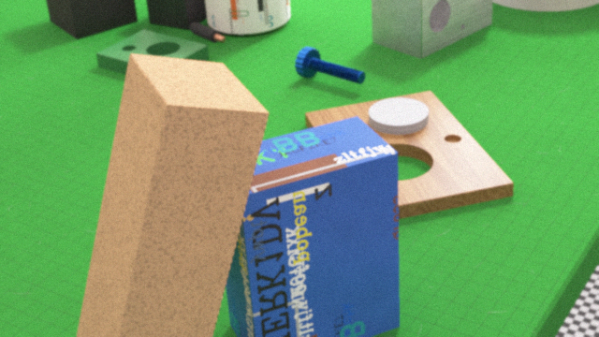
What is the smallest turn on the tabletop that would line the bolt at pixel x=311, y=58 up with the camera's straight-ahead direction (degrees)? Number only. 48
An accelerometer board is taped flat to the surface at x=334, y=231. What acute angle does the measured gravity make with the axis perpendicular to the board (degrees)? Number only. 90
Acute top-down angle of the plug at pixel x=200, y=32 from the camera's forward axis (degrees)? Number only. 39
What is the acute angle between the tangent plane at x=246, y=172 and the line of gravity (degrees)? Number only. 0
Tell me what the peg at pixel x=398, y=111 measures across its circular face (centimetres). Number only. 4
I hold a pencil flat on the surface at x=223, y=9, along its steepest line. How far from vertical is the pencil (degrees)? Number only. 0
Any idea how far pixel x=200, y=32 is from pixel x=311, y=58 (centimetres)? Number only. 13
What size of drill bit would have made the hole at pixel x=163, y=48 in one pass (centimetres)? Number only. 3
